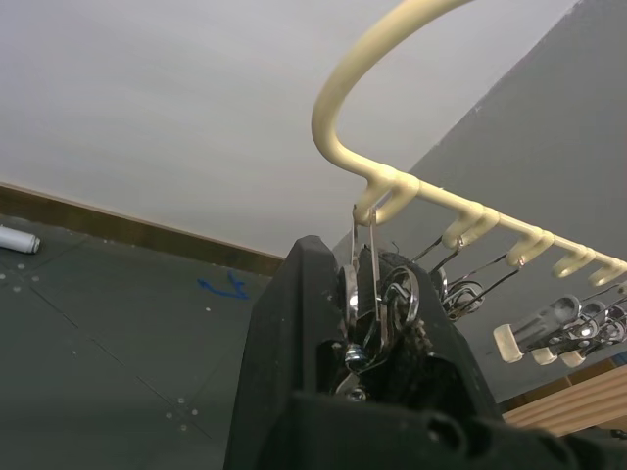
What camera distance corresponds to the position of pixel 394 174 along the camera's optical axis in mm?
105

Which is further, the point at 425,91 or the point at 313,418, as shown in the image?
the point at 425,91

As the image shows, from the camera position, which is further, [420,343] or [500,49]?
[500,49]

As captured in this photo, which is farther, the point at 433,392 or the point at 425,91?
the point at 425,91

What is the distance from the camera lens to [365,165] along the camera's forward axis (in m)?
0.101

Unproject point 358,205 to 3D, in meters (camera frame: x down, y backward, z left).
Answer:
(-0.009, -0.113, -0.013)

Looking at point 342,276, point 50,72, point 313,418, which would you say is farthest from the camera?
point 50,72

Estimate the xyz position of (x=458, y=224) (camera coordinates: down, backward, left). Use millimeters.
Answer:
(-3, -132, -51)

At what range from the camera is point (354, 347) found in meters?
0.073

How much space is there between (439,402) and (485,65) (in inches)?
37.17

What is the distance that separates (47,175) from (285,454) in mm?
880

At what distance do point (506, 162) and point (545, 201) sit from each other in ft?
0.398

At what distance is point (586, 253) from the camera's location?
20.2 centimetres

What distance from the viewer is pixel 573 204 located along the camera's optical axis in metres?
0.746

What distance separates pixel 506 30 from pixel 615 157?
0.339 m

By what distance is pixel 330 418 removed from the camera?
4.7 cm

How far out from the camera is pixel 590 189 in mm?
724

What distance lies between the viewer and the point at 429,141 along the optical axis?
94.6 centimetres

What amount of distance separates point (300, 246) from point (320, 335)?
0.078ft

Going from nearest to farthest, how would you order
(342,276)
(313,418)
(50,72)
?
1. (313,418)
2. (342,276)
3. (50,72)

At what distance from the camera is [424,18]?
75 millimetres

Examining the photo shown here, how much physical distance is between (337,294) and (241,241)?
3.135 feet

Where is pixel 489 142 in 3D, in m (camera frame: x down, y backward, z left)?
(-0.213, -0.880, -0.409)
